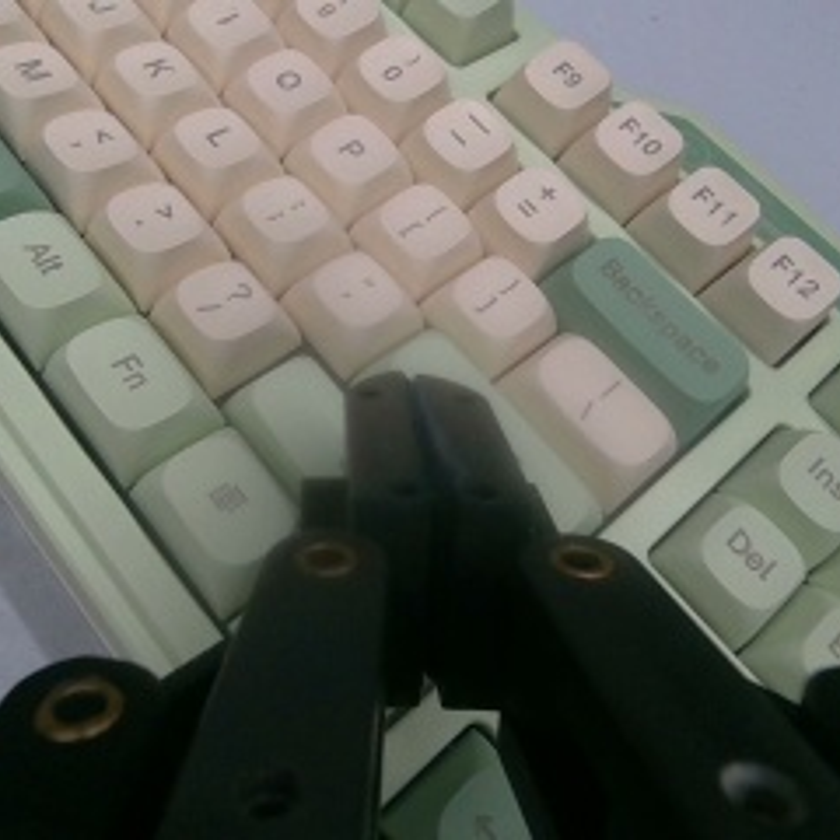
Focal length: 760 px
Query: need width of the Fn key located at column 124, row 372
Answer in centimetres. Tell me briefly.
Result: Around 1.6 cm, I'd say.
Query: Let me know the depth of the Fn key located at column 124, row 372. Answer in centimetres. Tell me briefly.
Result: It's roughly 10.9 cm from the lens.
